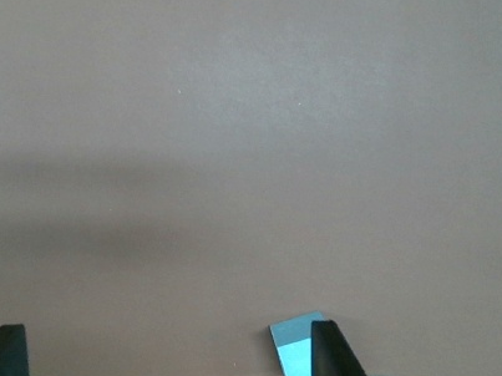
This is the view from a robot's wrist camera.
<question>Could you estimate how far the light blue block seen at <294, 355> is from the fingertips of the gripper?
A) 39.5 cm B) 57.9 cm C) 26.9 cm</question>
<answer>A</answer>
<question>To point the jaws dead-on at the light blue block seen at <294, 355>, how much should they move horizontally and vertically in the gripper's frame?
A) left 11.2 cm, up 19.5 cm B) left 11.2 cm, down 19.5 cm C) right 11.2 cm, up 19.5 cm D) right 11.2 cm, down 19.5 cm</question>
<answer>D</answer>
